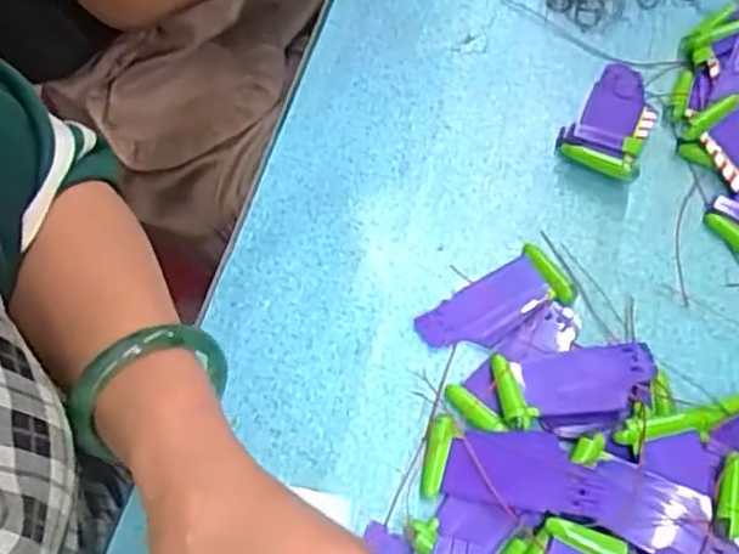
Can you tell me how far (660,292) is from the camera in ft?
1.49

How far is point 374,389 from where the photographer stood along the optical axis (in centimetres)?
42.2

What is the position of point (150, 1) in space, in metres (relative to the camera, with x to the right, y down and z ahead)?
(-0.158, -0.198, 0.552)

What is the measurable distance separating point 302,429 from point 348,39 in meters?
0.28

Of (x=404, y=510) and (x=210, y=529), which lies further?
(x=404, y=510)

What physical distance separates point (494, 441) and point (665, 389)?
10.0 cm

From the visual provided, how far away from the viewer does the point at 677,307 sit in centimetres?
44.9

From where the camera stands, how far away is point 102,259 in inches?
15.37

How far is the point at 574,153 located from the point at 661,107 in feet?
0.25

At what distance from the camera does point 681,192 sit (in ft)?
1.60

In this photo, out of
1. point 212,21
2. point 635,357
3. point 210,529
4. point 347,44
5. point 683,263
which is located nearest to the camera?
point 210,529

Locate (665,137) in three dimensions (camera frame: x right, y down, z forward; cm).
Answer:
(19.3, -9.1, 50.2)

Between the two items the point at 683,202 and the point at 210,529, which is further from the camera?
the point at 683,202

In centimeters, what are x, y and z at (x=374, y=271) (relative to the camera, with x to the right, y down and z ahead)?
(0.3, -0.3, 45.4)

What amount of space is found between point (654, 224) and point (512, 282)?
0.349 feet

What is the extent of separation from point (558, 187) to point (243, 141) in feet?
1.13

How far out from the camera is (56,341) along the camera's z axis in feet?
1.20

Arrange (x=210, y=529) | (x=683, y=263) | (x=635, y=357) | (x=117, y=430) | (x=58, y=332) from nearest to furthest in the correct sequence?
(x=210, y=529) < (x=117, y=430) < (x=58, y=332) < (x=635, y=357) < (x=683, y=263)

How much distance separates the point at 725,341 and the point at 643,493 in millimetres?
118

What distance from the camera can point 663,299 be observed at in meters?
0.45

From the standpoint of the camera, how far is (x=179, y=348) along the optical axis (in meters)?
0.34

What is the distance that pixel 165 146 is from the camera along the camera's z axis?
0.76m

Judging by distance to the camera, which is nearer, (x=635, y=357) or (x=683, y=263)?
(x=635, y=357)
